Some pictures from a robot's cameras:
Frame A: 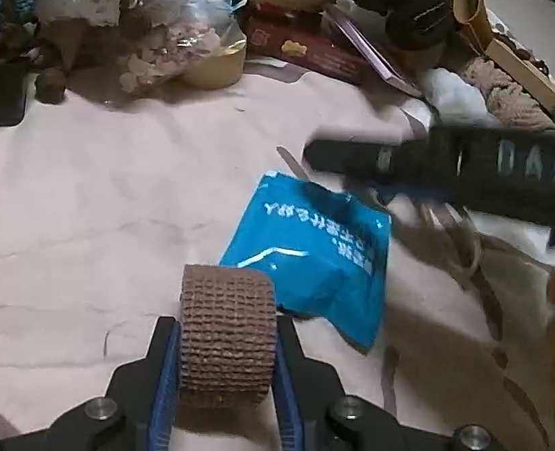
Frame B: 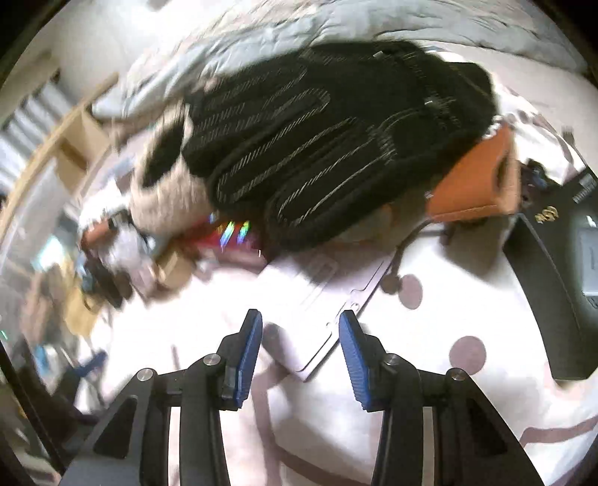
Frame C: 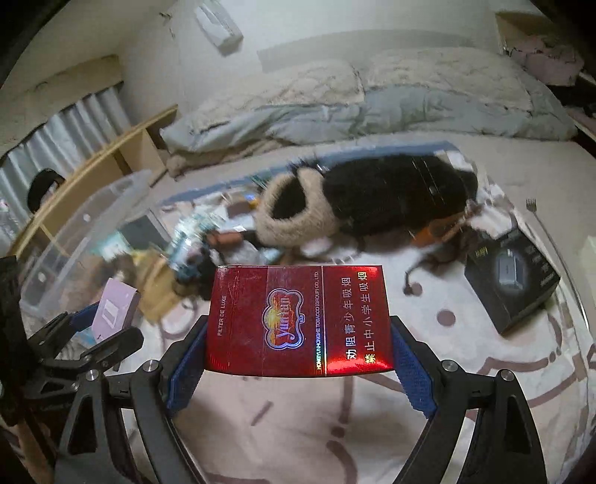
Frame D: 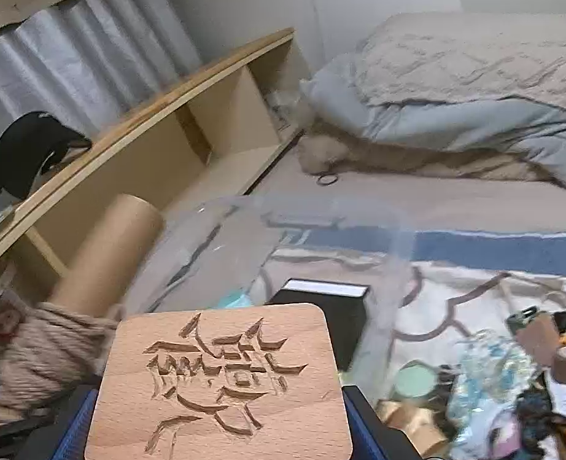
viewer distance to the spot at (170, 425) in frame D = 0.090 meters.
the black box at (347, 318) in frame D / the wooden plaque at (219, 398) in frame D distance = 0.303 meters.
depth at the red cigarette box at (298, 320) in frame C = 0.103 meters.
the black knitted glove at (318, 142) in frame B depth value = 0.111 meters.
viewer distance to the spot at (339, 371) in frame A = 0.148 meters.
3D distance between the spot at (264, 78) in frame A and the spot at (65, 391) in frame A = 0.195 meters.
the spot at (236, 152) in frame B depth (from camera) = 0.114 meters.
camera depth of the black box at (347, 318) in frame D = 0.385 meters.
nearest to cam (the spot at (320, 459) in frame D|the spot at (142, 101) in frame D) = The spot at (320, 459) in frame D.
